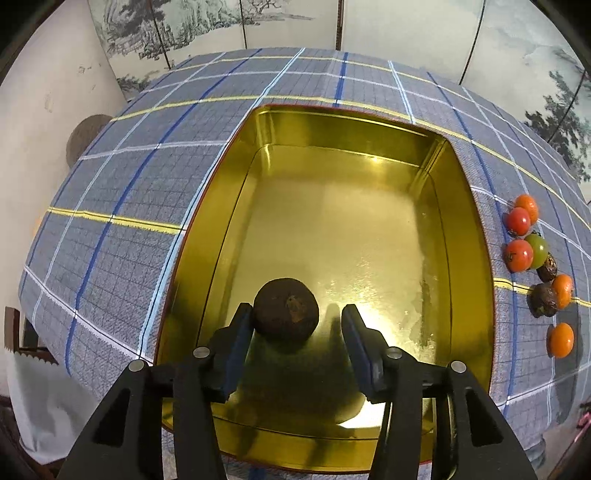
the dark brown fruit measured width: 0.04 m
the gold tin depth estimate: 0.12 m
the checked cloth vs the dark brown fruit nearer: the dark brown fruit
